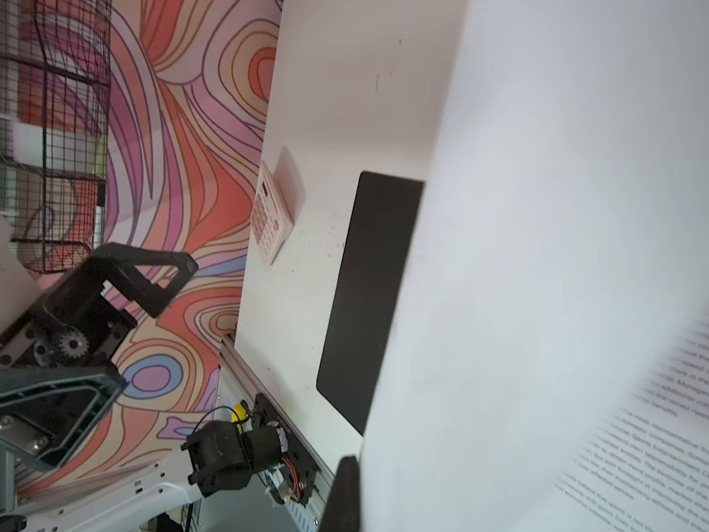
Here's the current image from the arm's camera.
From the viewpoint of this photo, the spot at <391, 35> is 17.4 inches away.
Given the spot at <202, 493> and the spot at <251, 490>, the farther one from the lens is the spot at <251, 490>.
Comparing how far the spot at <311, 460> and the spot at <20, 395> are from the camera, the nearer is the spot at <20, 395>.
The estimated depth of the spot at <105, 434> from the camera is 28.3 inches.
Looking through the camera, the spot at <185, 247> is about 28.4 inches away.
The actual distance between the spot at <20, 395> and the spot at <185, 247> is close to 22.1 inches.
Straight-line distance, the spot at <311, 460> to the spot at <391, 35>: 22.1 inches.
